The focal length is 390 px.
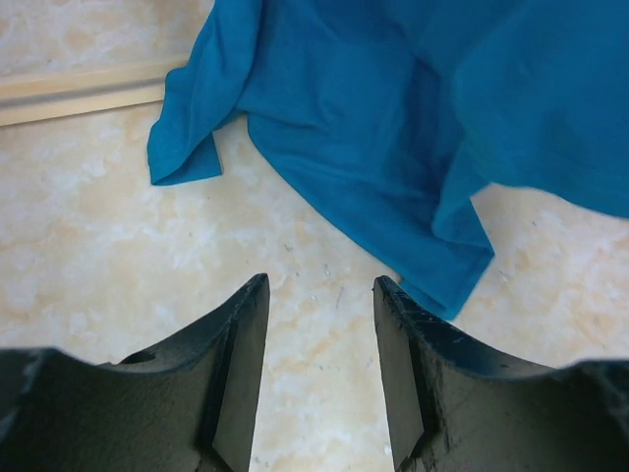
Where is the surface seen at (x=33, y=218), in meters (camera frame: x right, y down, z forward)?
(-0.239, -0.015, 0.317)

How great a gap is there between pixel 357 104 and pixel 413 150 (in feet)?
0.207

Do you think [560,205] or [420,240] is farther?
[560,205]

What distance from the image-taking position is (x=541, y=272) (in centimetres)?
33.9

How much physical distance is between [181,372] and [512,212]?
35.6cm

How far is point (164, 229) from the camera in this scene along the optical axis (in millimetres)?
323

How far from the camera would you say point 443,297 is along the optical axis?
1.040 ft

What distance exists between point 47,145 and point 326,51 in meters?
0.257

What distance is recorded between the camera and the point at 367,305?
32.0 centimetres

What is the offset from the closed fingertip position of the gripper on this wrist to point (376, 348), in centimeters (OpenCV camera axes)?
(4.6, 7.2, 16.2)

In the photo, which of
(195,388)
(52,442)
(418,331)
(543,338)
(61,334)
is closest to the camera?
(52,442)

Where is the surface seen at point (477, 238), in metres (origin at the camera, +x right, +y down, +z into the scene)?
(0.136, 0.002, 0.330)

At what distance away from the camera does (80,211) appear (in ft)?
1.055

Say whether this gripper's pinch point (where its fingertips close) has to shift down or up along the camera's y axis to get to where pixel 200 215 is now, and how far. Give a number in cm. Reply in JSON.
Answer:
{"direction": "up", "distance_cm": 3.7}

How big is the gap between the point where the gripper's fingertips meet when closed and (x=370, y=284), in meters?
0.181

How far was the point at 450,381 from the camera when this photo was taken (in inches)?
2.41

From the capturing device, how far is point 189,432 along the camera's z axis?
64mm

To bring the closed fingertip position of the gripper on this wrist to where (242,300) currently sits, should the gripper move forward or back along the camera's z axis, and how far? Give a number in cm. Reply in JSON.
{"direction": "back", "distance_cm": 3.3}

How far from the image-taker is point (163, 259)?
31.7 cm

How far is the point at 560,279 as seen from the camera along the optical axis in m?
0.339

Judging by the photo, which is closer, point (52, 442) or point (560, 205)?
point (52, 442)

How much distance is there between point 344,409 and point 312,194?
17.6cm

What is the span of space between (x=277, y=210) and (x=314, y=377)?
5.54 inches

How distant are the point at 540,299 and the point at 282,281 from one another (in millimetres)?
224

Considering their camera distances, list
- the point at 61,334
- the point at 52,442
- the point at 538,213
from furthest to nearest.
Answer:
the point at 538,213 > the point at 61,334 > the point at 52,442

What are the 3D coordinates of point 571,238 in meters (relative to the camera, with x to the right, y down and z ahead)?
(0.232, 0.002, 0.350)

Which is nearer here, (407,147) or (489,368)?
(489,368)
